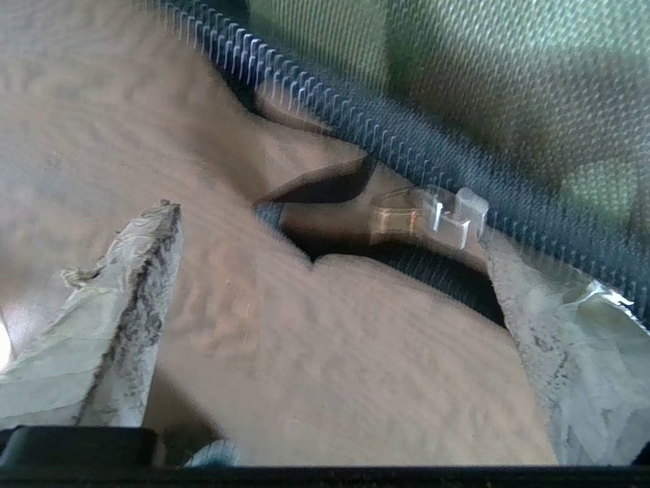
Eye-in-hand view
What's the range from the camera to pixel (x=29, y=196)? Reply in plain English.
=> About 0.437 m.
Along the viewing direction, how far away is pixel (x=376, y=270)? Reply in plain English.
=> Around 0.281 m.
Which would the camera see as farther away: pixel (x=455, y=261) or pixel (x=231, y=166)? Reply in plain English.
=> Pixel (x=231, y=166).
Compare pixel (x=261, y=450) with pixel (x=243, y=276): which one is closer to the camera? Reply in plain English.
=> Closer: pixel (x=243, y=276)
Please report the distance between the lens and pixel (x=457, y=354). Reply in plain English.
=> That's 0.277 m.
